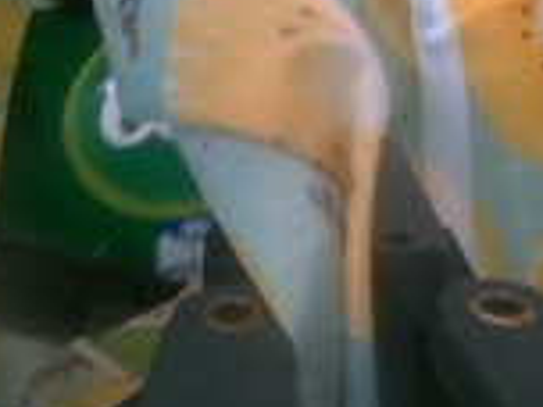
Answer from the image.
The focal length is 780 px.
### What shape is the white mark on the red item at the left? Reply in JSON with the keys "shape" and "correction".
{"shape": "a curved, hook-like squiggle", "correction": "the item at the left is green, not red"}

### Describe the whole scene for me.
A blurry close-up shows dark gripper parts with round metal-rimmed holes at the bottom, around a folded piece of pale blue and orange-yellow patterned material. Behind it on the left is a dark green item with a lighter green ring and a white curved mark. More of the pale blue and yellow pattern fills the right side.

### I'm trying to tell which is farther from the camera, the spot at column 448, row 173 or the spot at column 33, row 105.
spot at column 33, row 105

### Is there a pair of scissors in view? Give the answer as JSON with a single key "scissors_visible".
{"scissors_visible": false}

### Is the spot at column 448, row 41 or is the green box near column 83, row 158 the farther one from the camera?
green box near column 83, row 158

### Determine the distance from the green box near column 83, row 158 to the spot at column 448, row 173. Report lengths in cm.
8.2

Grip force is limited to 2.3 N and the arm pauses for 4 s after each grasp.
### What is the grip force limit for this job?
2.3 N

